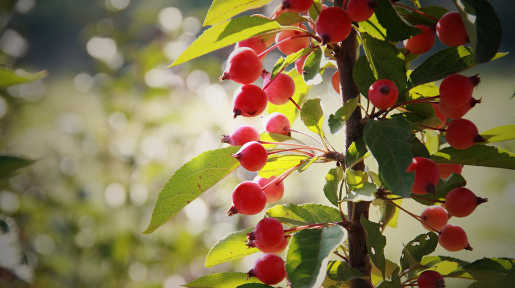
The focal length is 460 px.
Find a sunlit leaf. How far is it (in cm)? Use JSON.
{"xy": [192, 183], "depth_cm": 21.6}
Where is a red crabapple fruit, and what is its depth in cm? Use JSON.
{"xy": [462, 202], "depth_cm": 19.3}
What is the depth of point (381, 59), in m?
0.196
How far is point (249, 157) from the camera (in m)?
0.200
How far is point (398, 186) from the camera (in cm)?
16.1
